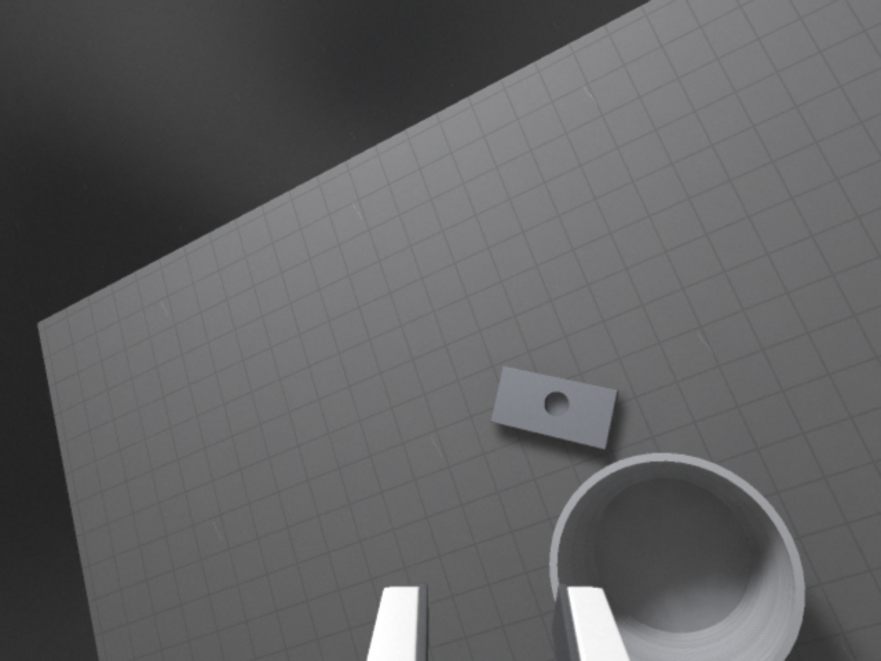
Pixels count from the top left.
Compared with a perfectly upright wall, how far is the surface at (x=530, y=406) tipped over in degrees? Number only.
90
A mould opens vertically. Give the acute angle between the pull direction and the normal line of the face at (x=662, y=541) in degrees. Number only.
0
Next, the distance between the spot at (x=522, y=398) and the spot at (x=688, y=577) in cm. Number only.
16.6
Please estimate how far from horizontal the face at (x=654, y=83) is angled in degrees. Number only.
0
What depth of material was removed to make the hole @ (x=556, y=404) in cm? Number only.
0.9
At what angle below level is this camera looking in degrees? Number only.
69
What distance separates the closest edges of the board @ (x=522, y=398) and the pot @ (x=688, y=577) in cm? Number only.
2.2
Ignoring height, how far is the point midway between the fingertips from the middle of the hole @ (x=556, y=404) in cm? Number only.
7.1
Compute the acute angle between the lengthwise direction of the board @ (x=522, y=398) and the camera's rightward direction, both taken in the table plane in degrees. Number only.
14
